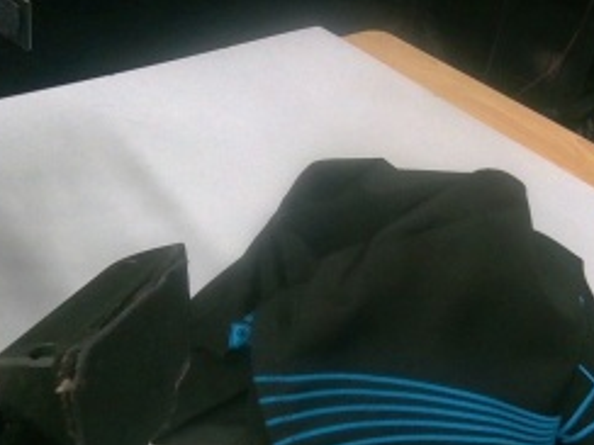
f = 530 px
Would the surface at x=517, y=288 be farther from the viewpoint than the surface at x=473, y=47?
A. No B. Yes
A. No
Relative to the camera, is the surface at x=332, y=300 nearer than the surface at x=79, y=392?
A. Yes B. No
B. No
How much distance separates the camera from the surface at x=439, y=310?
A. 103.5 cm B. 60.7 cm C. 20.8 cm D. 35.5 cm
C. 20.8 cm
